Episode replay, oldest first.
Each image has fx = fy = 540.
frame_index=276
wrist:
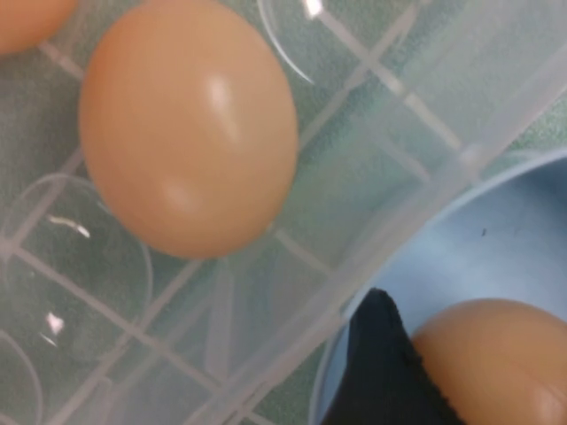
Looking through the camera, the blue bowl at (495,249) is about 140 mm away.
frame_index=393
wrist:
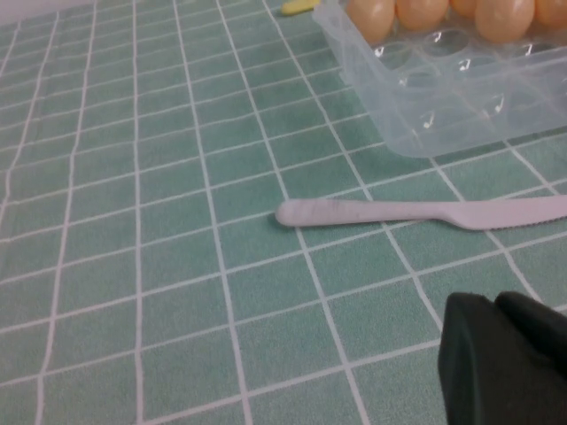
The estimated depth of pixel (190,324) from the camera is 288 mm.
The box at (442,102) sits 324 mm from the camera.
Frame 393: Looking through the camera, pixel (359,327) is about 267 mm away.
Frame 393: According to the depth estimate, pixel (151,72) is 538 mm from the camera.
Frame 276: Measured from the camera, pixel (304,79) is 148 mm away.
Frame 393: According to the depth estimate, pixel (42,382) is 277 mm from the camera.
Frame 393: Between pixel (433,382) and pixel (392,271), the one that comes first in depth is pixel (433,382).
